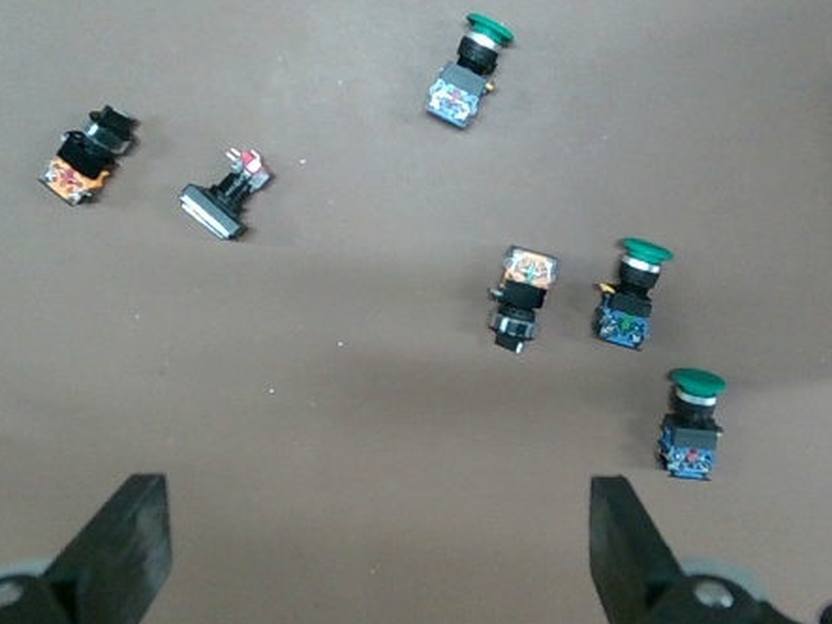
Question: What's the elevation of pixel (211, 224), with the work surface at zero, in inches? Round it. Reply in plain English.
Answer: Relative to the work surface, the height of pixel (211, 224) is 1 in.

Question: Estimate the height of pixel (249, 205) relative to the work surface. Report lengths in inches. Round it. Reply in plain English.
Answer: Pixel (249, 205) is 0 in above the work surface.

